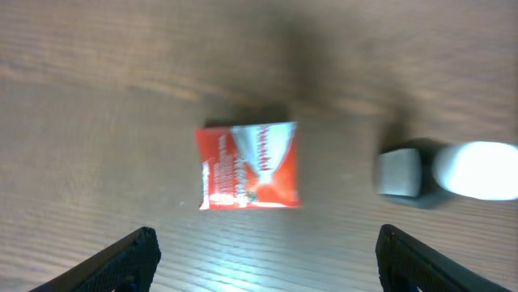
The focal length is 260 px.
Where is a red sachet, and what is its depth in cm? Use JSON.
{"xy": [248, 165], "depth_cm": 21.5}
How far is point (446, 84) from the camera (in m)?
0.26
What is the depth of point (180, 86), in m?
0.26
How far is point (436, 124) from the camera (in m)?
0.25
